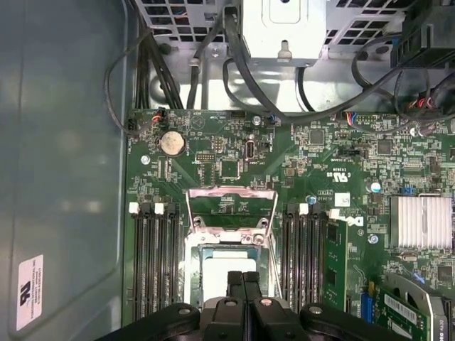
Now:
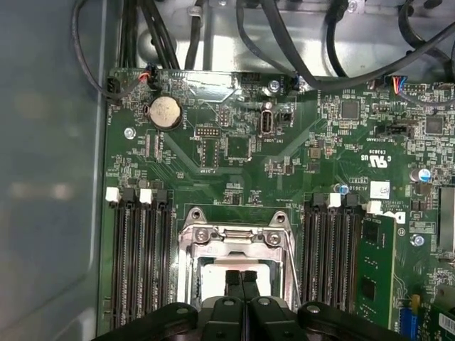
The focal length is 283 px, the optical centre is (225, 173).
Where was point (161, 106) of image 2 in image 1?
[169, 139]
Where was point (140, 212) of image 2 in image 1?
[154, 220]
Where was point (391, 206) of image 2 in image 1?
[351, 212]
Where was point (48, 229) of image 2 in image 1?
[91, 235]
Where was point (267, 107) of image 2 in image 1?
[251, 138]
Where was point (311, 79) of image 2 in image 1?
[283, 116]
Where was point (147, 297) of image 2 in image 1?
[161, 287]
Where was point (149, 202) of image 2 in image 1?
[161, 213]
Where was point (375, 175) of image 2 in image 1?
[338, 188]
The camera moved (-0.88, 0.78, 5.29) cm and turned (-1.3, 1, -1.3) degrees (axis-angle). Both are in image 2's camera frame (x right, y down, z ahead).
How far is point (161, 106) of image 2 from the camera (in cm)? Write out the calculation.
In image 1: (169, 139)
Lens distortion: small
Corrected for the turn = (169, 139) rotated by (1.3, -1, 1.3) degrees = (165, 131)
Shift in y = 131 - 106 = 25 px
Pixels from centre = 131 - 173 = -42 px
Depth = (focal length × move down - pixels from centre × move ahead) / shift = (283 × 0.78 - (-42) × 5.29) / 25 = (220.74 - (-222.18)) / 25 = 442.92 / 25 = 17.7 cm
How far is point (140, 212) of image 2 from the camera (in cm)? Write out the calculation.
In image 1: (154, 220)
Lens distortion: small
Corrected for the turn = (154, 220) rotated by (1.3, -1, 1.3) degrees = (148, 212)
Shift in x = 148 - 140 = 8 px, too small to triangulate
Depth ≈ 18.2 cm
